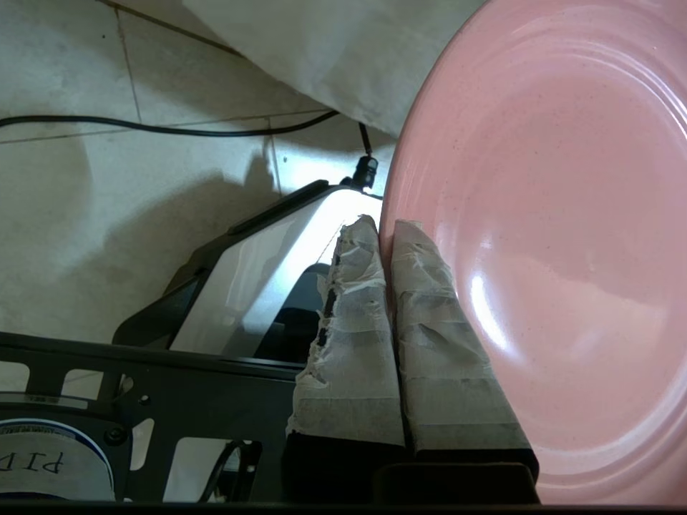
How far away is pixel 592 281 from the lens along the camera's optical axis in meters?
0.180

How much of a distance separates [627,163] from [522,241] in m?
0.057

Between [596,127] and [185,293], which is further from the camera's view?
[185,293]

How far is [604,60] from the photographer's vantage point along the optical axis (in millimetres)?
172

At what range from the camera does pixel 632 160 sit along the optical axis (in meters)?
0.182

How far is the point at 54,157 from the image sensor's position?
613 mm

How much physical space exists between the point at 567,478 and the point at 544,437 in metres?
0.018

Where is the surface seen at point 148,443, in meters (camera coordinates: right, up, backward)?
(-0.114, -0.109, -0.271)

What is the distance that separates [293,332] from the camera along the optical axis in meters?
0.551

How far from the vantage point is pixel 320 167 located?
764 mm

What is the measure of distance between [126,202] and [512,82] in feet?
2.014

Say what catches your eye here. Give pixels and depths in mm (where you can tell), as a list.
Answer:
- black cable (99, 120)
- plate (594, 244): 180 mm

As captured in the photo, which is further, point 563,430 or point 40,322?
point 40,322

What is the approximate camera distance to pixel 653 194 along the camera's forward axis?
187 millimetres

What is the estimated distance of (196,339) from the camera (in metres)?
0.493

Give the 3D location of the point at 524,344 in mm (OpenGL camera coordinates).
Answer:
(67, -32, -173)

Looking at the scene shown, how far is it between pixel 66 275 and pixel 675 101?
2.265 ft
